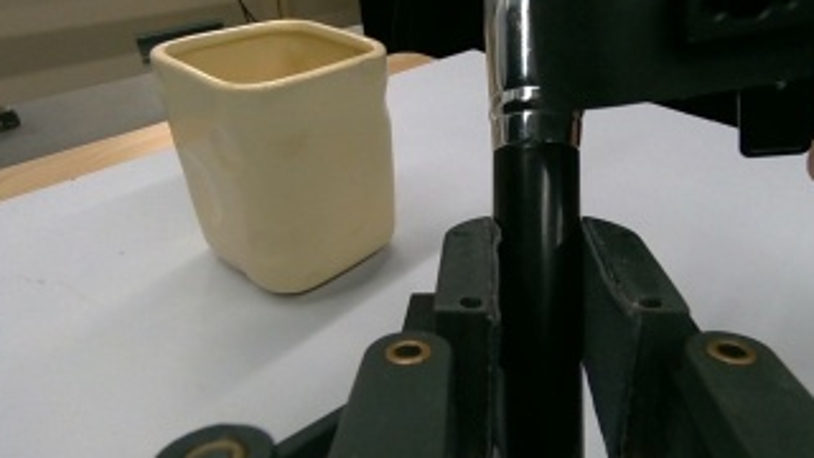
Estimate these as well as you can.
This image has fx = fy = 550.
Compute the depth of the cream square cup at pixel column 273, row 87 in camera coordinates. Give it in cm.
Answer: 20.9 cm
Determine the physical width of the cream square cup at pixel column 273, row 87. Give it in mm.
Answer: 95 mm
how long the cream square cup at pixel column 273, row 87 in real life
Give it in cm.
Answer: 13.4 cm
